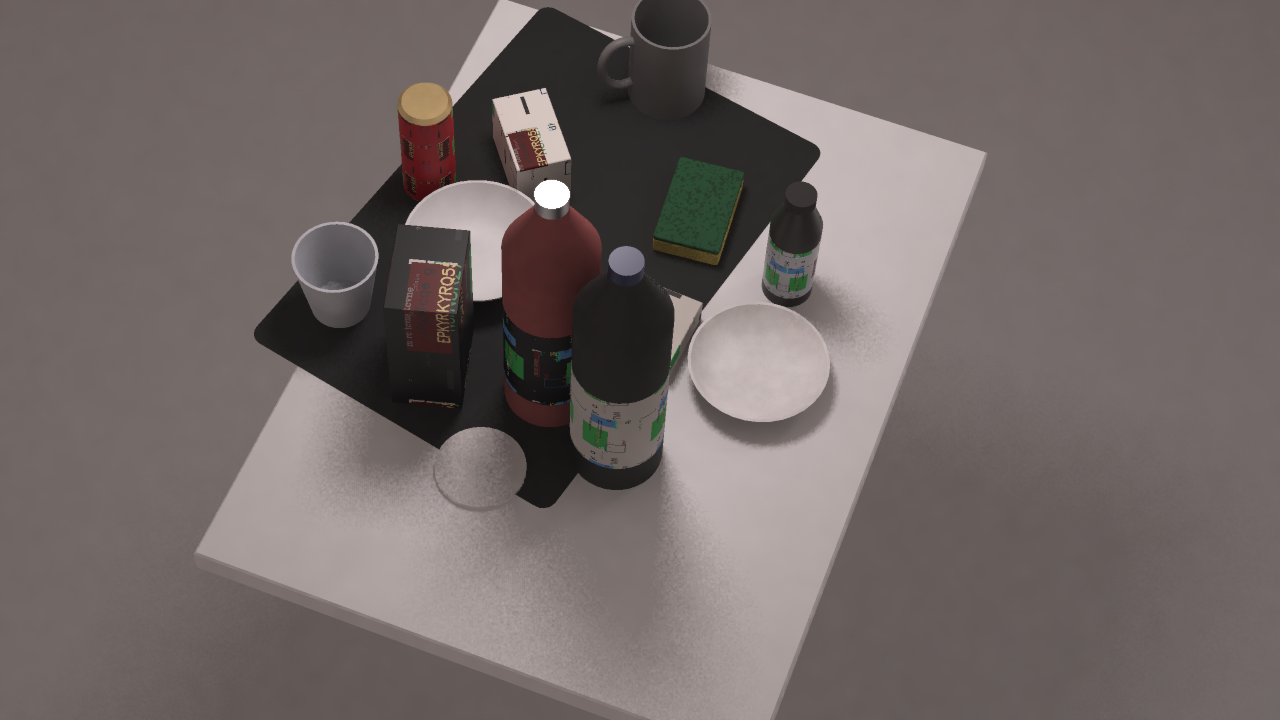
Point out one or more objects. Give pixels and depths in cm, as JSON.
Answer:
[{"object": "mug", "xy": [664, 57], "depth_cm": 233.3}, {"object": "sponge", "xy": [698, 211], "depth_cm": 232.5}]

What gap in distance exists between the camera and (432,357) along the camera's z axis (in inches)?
84.56

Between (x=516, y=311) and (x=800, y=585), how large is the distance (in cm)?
36.3

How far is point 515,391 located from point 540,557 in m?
0.160

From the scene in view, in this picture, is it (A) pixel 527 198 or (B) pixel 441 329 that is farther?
(A) pixel 527 198

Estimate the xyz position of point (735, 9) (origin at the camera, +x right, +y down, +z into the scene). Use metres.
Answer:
(0.141, -0.516, 3.442)

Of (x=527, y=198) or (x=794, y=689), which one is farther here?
(x=794, y=689)

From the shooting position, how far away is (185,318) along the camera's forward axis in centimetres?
311.5

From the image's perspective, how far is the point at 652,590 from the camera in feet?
6.975

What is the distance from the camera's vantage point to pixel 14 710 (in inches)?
110.47

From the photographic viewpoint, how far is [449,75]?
132.08 inches

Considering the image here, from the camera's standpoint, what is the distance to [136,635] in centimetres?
286.5

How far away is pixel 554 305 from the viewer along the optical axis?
6.690 ft

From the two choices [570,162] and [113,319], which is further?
[113,319]

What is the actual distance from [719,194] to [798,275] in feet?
0.459

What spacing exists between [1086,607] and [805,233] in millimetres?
941

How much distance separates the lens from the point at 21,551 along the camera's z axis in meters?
2.921

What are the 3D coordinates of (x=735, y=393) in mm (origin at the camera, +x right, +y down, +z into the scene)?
(91, 32, 2238)
